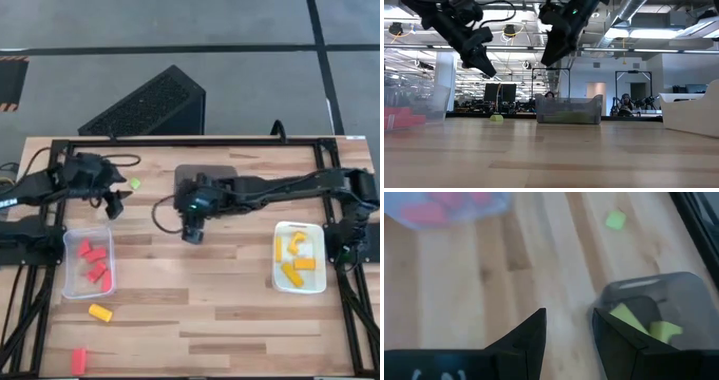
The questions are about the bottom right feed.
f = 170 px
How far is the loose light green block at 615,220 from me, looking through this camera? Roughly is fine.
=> The z-distance from the camera to the loose light green block at 615,220 is 0.32 meters.
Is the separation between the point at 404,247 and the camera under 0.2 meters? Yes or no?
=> No
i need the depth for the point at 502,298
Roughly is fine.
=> By my estimate, the point at 502,298 is 0.26 meters from the camera.
